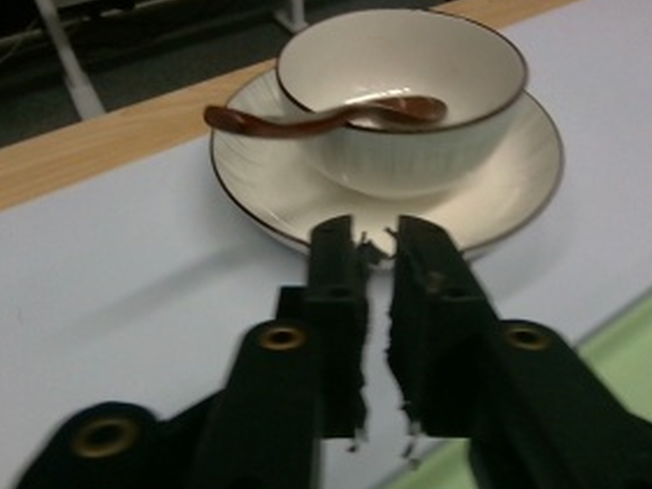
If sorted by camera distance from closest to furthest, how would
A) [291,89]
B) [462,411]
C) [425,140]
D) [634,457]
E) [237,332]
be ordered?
[634,457] → [462,411] → [425,140] → [237,332] → [291,89]

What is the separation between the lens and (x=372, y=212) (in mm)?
258

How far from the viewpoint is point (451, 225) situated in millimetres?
249

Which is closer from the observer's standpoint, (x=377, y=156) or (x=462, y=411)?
(x=462, y=411)

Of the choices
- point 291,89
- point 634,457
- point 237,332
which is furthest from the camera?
point 291,89

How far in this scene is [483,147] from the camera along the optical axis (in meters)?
0.22

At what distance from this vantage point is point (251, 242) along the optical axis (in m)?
0.26

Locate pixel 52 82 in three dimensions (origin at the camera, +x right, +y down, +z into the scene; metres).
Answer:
(-0.878, -0.521, 1.606)

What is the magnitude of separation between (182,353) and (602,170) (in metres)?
0.25

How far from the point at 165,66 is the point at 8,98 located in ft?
1.60

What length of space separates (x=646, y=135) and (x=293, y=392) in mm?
330

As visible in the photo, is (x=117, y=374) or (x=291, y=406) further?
(x=117, y=374)

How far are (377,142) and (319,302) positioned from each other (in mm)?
134

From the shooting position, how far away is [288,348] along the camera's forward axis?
72mm

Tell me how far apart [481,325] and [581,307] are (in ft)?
0.57

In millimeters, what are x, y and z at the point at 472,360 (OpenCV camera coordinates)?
(23, 18, 80)

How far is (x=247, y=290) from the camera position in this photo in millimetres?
237

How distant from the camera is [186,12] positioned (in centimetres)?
191.6

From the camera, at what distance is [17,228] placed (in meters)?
0.27

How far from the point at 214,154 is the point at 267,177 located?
0.04 m

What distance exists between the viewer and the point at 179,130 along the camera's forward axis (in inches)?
14.14

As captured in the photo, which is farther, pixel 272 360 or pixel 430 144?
pixel 430 144

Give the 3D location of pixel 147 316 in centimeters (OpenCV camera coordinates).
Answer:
(-8.1, 3.3, 22.9)
